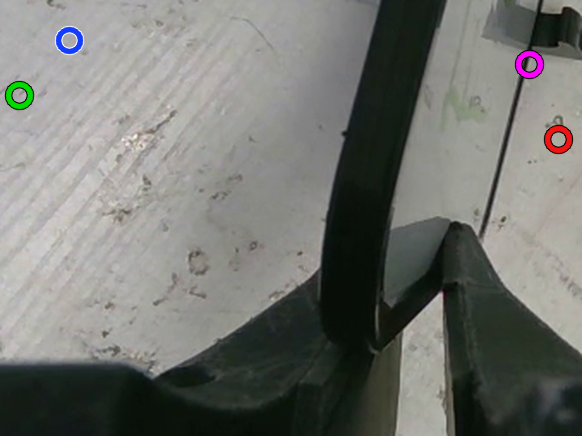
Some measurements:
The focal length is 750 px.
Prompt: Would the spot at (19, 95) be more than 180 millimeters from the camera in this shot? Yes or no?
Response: yes

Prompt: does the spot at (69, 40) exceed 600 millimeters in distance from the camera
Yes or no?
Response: no

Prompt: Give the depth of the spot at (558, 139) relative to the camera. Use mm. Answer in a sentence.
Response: The depth is 283 millimeters.

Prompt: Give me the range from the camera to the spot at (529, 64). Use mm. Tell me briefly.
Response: Somewhere near 279 millimeters.

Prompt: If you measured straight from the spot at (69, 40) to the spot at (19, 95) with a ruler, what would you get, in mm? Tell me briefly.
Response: About 24 millimeters, straight-line.

